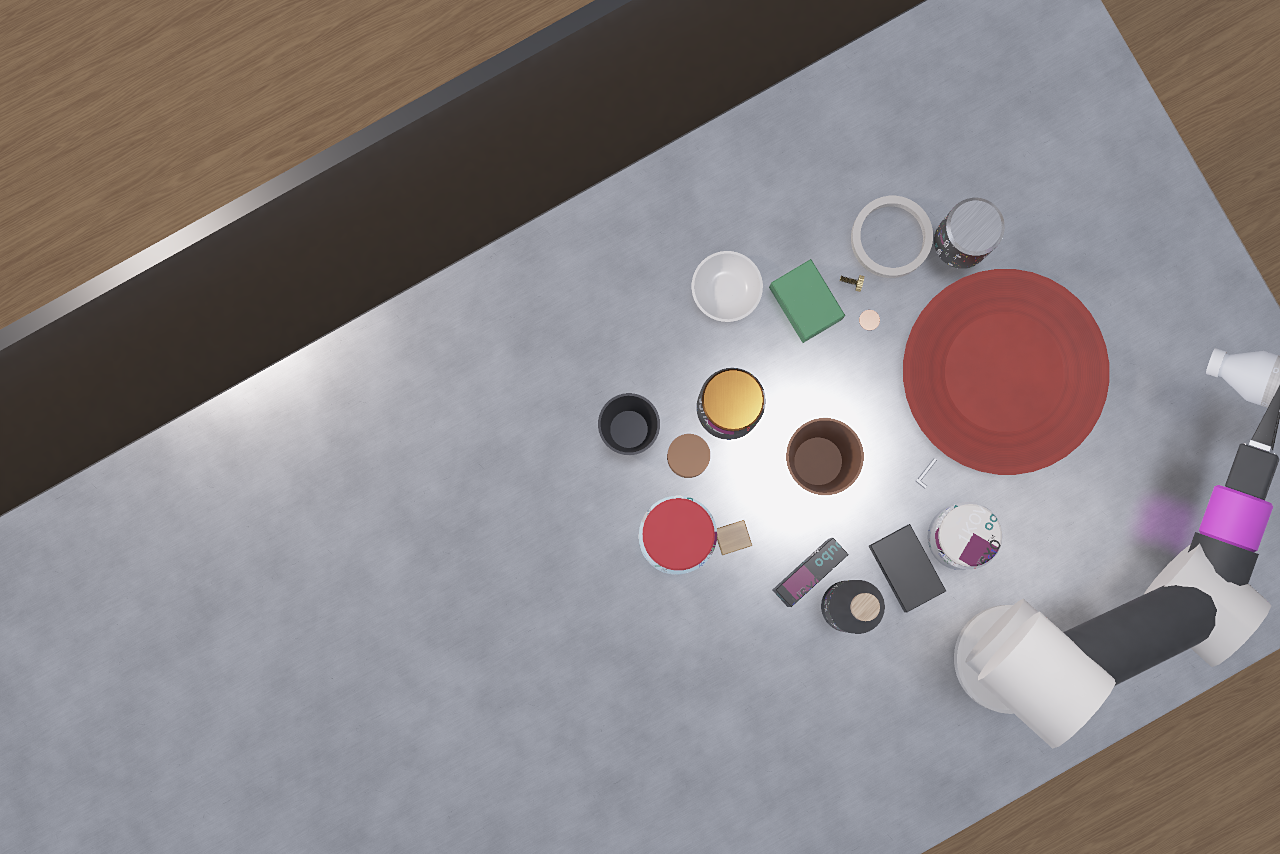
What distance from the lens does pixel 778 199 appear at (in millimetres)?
2932

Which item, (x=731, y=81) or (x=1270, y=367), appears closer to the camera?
(x=1270, y=367)

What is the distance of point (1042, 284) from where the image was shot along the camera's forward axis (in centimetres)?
291.0

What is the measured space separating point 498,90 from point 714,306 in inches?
14.32

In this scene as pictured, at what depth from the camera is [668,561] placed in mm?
2775

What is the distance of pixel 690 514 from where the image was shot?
2778mm

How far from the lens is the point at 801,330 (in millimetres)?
2871

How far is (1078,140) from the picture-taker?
9.641 feet

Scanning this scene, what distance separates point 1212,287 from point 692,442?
0.640 meters

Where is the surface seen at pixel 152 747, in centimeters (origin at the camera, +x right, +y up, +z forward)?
(-56.4, -37.1, 288.4)

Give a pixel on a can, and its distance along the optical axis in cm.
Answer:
[969, 233], 280.7 cm

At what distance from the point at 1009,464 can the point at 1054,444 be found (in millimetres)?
58

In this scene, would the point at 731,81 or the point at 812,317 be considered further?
the point at 731,81

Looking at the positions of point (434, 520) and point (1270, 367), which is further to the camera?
point (434, 520)

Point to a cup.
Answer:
(825, 456)

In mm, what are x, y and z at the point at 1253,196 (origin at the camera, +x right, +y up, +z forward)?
(932, 350, 3786)

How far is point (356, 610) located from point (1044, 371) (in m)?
0.849

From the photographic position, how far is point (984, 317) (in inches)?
114.95

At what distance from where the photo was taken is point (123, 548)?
290.0 centimetres
